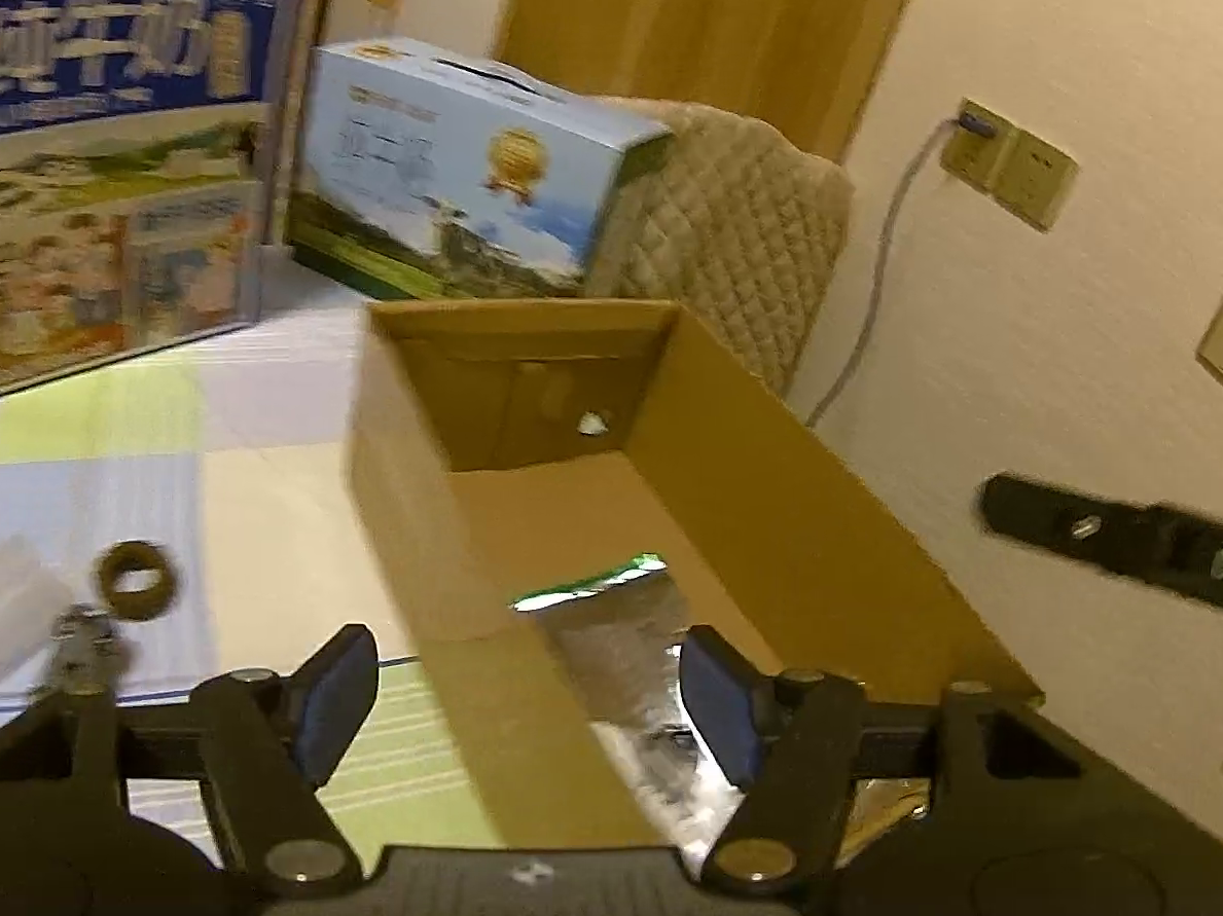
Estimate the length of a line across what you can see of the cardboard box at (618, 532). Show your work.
True size: about 24.3 cm
Endpoints: (404, 615), (829, 452)
Size in the image = sqrt((829 - 404)^2 + (615 - 452)^2) = 455 px
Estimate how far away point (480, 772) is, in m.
0.325
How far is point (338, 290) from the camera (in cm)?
64.5
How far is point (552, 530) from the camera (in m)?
0.487
